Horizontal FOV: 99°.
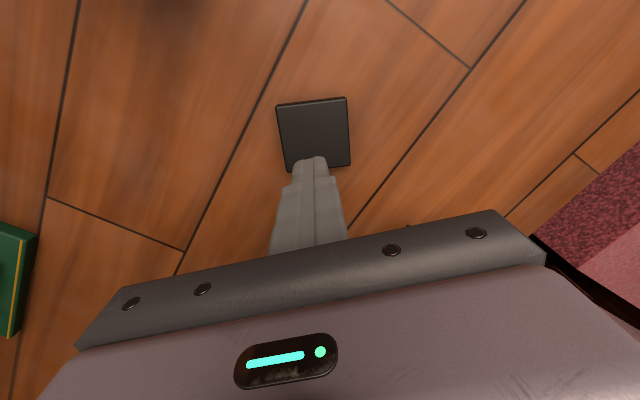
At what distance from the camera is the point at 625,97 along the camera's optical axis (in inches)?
8.17

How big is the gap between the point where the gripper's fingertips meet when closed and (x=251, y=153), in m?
0.064

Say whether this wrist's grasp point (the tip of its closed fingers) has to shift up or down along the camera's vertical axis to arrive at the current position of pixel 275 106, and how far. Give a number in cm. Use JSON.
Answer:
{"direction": "up", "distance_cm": 5.0}

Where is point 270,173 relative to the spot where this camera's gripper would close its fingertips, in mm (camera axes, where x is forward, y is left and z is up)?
(43, 36, 5)

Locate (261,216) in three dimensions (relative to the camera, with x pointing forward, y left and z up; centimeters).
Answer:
(24.7, 5.3, -1.5)

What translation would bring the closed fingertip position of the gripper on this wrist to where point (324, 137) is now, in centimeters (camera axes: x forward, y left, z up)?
(2.0, -0.8, 3.0)

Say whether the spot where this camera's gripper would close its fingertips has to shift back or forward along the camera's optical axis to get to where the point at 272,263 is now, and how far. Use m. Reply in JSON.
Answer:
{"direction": "back", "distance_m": 0.110}

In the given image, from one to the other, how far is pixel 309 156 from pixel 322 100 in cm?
4.2

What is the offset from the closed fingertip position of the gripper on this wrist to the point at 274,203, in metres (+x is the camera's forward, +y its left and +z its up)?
(0.056, 0.035, -0.020)

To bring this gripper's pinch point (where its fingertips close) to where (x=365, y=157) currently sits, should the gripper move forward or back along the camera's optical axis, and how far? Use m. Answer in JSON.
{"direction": "forward", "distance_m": 0.039}

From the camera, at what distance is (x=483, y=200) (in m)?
0.246

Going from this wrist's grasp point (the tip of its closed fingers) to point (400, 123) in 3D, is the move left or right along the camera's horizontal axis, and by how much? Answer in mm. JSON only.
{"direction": "right", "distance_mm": 67}

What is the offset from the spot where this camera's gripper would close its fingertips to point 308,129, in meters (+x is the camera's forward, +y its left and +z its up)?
(0.016, 0.004, 0.035)

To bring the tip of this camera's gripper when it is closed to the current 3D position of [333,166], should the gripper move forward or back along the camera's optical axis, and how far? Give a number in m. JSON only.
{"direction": "forward", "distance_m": 0.031}

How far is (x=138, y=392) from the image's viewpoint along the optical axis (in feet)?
0.165

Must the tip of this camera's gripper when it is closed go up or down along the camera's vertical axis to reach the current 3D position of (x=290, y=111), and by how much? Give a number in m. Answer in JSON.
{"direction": "up", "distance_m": 0.046}

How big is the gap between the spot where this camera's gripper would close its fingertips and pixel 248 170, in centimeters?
6.8

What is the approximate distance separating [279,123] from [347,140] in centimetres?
5.2

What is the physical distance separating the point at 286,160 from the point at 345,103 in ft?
0.200

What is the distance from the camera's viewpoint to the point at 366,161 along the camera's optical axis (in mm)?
225
